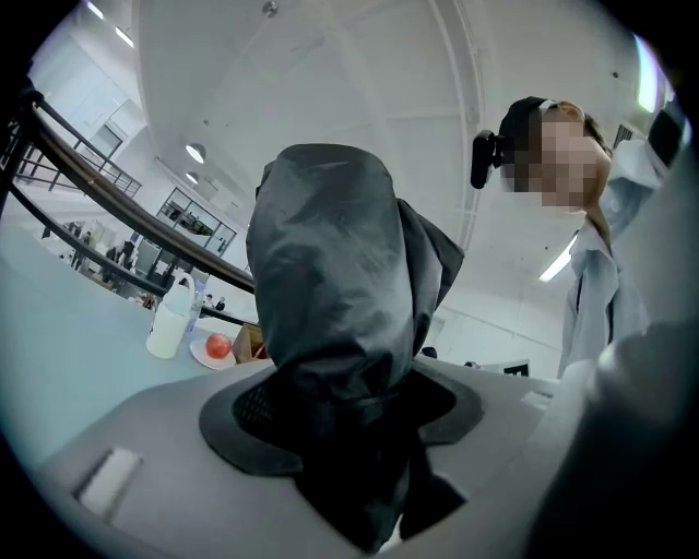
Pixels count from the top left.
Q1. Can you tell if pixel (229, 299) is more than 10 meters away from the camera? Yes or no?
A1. no

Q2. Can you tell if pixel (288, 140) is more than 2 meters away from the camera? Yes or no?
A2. yes

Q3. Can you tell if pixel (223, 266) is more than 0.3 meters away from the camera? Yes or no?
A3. yes

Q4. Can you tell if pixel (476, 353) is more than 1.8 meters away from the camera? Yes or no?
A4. yes

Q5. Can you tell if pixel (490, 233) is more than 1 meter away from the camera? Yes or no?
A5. yes

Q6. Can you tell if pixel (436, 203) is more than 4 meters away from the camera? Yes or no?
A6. no

